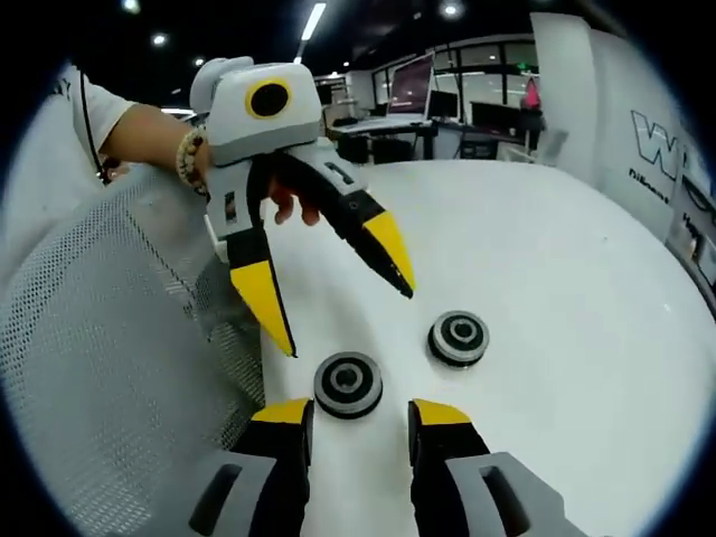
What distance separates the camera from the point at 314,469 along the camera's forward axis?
0.11 meters

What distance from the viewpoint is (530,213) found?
1.069 ft

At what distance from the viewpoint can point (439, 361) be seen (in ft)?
0.51

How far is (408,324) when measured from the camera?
0.18m

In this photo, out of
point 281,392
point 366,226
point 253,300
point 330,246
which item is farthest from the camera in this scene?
point 330,246

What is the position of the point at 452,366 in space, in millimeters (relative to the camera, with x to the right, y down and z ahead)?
(63, 57, 147)

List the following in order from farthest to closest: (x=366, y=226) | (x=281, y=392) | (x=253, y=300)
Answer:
(x=281, y=392), (x=366, y=226), (x=253, y=300)

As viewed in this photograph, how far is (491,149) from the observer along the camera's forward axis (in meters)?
1.61

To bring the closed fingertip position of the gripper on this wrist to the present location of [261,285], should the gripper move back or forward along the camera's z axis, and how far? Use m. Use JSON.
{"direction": "back", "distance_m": 0.023}

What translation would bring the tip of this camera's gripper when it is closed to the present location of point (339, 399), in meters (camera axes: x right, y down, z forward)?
(-0.017, 0.006, 0.000)

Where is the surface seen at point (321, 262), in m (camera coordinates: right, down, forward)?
(-0.043, -0.022, 0.254)

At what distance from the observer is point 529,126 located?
1378mm

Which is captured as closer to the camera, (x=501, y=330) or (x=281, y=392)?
(x=281, y=392)

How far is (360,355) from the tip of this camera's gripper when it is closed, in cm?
2.7

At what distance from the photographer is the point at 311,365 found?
0.536 feet

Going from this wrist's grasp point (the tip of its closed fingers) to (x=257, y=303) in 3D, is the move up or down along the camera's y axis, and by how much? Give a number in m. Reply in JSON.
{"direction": "up", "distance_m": 0.052}

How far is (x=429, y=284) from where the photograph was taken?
0.22m

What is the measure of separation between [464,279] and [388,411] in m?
0.15

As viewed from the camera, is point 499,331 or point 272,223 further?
point 272,223

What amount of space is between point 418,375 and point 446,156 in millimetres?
2090

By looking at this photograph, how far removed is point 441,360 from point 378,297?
83mm

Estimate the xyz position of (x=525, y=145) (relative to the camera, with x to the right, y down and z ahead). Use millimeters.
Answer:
(1471, -1230, 1471)

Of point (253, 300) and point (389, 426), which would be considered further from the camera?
point (389, 426)

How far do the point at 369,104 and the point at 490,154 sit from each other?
12.696ft

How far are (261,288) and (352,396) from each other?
0.08 m

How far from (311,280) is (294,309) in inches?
1.54

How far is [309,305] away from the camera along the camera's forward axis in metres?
0.21
